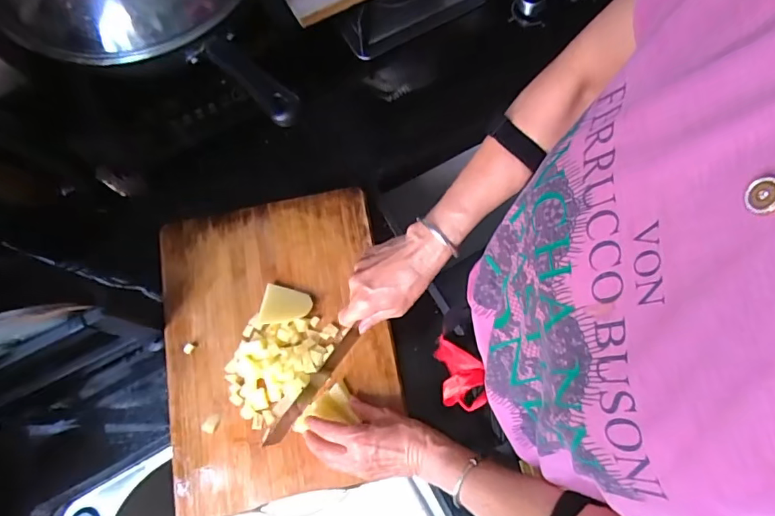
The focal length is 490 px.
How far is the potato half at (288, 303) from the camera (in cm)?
60.4
